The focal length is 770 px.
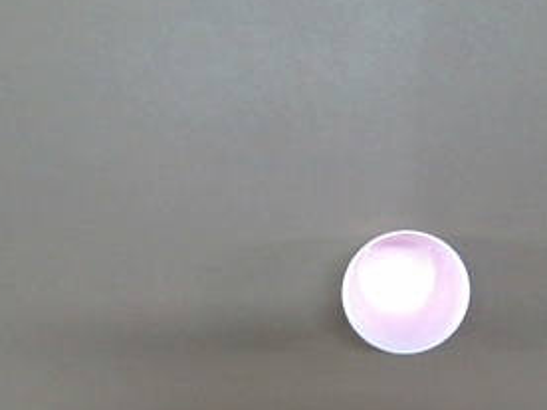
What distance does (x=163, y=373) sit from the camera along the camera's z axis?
556 mm

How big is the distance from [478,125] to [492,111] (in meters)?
0.013

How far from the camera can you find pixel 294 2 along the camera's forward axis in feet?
1.763

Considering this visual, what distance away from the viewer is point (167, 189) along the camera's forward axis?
21.60 inches

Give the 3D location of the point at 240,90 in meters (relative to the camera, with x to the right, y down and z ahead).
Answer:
(-0.022, -0.076, 0.542)

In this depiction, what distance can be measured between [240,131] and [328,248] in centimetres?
10.1

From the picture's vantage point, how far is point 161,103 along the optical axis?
0.545 meters

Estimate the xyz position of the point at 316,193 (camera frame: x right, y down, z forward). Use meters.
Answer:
(0.030, -0.007, 0.544)

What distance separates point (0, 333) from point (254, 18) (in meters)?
0.289

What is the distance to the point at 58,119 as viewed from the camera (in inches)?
21.63

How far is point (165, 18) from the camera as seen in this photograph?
0.542 metres

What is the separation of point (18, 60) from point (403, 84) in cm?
26.4

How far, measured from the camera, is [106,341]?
1.827 ft

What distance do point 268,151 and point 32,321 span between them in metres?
0.212

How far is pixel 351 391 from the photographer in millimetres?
550

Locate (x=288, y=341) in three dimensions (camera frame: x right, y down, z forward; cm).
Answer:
(1.1, 10.0, 55.1)

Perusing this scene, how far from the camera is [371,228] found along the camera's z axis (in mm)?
544
